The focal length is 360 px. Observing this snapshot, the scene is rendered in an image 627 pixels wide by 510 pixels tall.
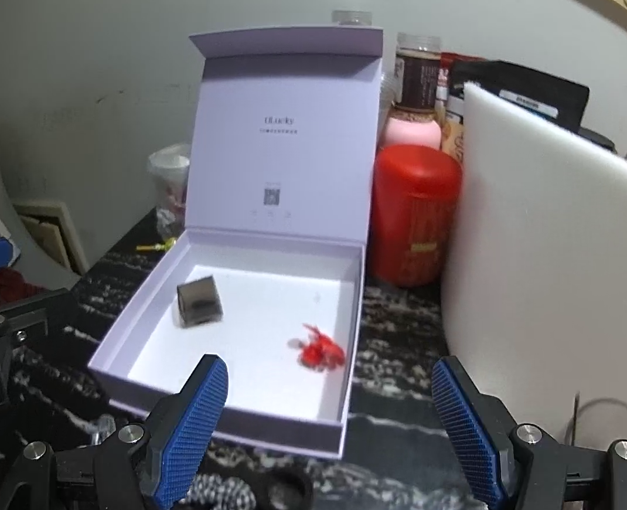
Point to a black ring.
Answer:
(288,493)

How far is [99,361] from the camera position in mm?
273

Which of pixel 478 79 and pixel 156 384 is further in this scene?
pixel 478 79

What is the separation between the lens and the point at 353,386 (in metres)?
0.32

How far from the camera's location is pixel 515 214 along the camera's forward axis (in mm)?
238

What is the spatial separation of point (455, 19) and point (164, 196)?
49.0cm

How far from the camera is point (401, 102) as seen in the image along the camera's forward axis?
0.42m

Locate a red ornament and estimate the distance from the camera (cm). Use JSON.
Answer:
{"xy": [318, 347], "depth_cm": 32.9}

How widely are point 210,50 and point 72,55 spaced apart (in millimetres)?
494

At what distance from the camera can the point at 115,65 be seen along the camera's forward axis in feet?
1.91

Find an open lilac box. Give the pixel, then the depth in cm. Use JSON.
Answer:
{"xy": [115, 361], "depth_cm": 29.6}

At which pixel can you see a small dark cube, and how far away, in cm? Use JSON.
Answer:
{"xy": [199, 301], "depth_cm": 36.0}

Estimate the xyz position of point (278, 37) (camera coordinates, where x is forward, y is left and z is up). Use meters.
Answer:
(0.356, 0.043, 0.247)

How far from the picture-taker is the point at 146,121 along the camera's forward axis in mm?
640

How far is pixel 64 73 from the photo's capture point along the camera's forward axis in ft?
2.00

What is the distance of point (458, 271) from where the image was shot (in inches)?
13.61

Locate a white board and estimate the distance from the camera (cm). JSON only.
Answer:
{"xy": [572, 262], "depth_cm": 18.8}

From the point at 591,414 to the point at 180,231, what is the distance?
50.0 centimetres

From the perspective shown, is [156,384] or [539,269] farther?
[156,384]

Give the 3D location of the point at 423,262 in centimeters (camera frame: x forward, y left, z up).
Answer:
(40.4, -12.7, -0.9)

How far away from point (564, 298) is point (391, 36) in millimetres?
448

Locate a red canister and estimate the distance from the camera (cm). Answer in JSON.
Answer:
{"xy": [413, 214], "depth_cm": 36.8}

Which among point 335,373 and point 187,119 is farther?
point 187,119
